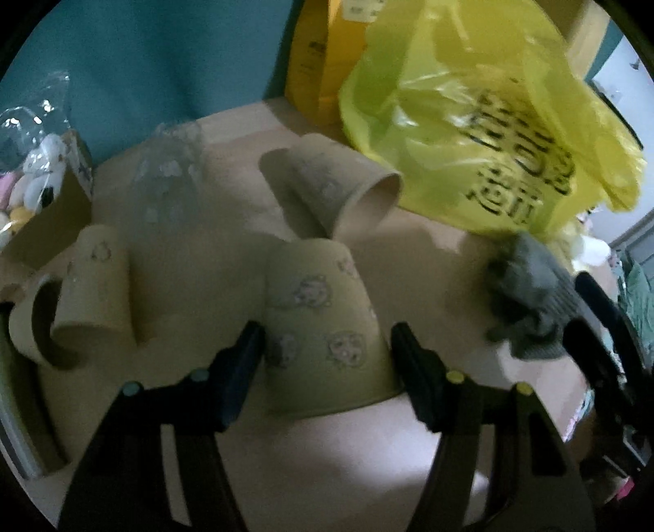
Taking the point at (390, 64) as the reference, the yellow bag located at (482, 135) is farther away by 0.039 meters.
In camera coordinates, the point at (435, 417) has a depth of 0.061 meters.
Between the point at (410, 298) and the yellow bag located at (482, 135), the distance is 0.171 meters.
Along the camera's viewing axis, the point at (410, 298) is 0.204 meters out.
